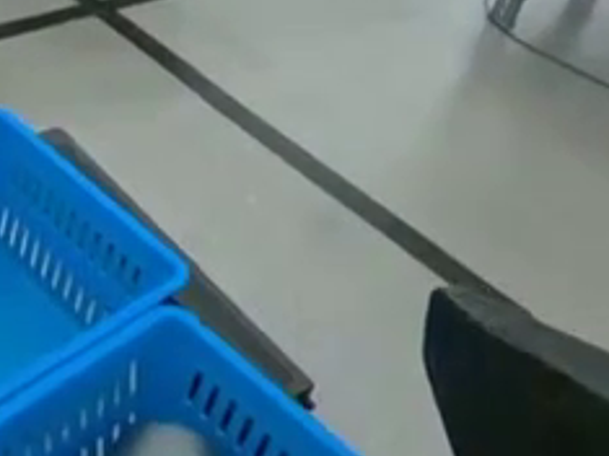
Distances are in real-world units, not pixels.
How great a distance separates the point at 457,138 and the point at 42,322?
1.882 metres

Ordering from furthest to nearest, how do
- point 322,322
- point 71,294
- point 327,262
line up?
point 327,262 → point 322,322 → point 71,294

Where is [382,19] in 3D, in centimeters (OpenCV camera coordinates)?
(21.4, -61.3, 253.7)

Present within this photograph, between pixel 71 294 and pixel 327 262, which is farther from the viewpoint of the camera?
pixel 327 262

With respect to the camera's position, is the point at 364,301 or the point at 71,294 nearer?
the point at 71,294

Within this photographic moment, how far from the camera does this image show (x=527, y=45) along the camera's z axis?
2.610 meters

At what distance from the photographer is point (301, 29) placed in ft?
7.826

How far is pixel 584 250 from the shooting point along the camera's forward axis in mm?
1900

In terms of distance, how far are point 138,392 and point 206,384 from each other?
0.085ft

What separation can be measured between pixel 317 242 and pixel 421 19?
1.139 meters

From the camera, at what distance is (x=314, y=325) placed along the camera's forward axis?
153.4cm

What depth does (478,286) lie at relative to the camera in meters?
1.727

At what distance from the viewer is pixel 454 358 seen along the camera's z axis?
0.105 metres

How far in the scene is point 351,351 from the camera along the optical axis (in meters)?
1.509

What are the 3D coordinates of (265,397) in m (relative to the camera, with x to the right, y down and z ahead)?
(-0.012, 0.048, 0.244)

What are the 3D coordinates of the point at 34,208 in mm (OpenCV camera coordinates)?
(-102, -7, 305)

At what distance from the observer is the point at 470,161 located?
2063 mm

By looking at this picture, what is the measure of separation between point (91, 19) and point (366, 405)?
4.275ft

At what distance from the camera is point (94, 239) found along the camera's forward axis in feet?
0.951

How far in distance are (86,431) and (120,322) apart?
0.115 ft

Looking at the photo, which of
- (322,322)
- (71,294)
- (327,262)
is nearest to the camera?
(71,294)

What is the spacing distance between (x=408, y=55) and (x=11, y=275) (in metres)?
2.173
